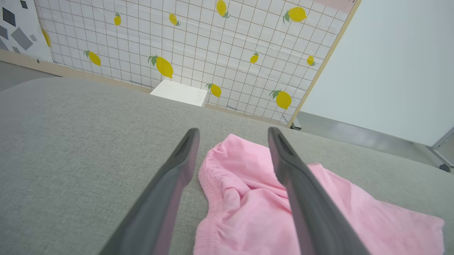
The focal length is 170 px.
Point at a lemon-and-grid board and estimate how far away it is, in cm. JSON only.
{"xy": [240, 49], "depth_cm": 72.3}
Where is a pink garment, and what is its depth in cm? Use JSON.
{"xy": [246, 227], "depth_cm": 15.1}
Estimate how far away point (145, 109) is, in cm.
30.1
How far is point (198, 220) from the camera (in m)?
0.174
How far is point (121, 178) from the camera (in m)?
0.189
